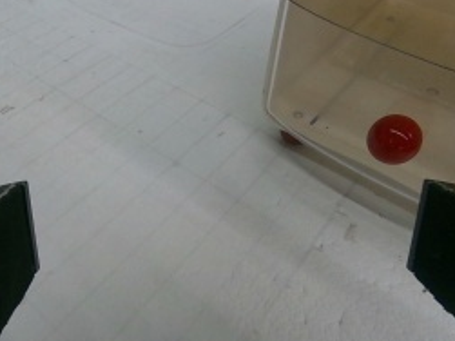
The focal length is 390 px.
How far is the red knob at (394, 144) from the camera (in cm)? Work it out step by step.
Actual size ~ 1.7 cm
Edges: (394, 115), (394, 164)
Size in the image = 164 - 115 = 49 px
Depth = focal length * actual size / size in the image = 390 * 1.7 / 49 = 13.5 cm
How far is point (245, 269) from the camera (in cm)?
16.6
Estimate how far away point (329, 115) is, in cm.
18.5
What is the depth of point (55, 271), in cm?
16.6
